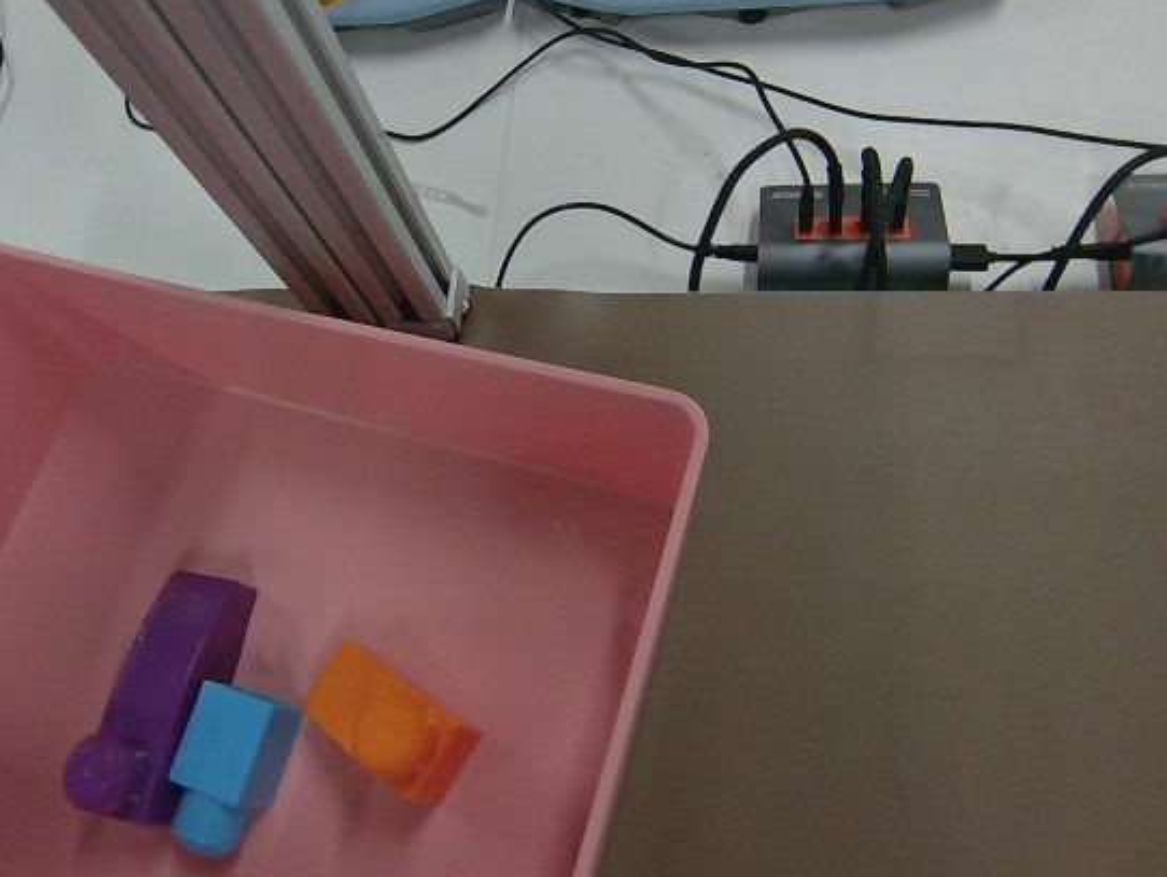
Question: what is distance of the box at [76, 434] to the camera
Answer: about 0.484 metres

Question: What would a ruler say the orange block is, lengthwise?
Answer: about 0.064 metres

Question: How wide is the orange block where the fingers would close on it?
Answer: about 0.032 metres

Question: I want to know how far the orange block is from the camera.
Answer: about 0.342 metres

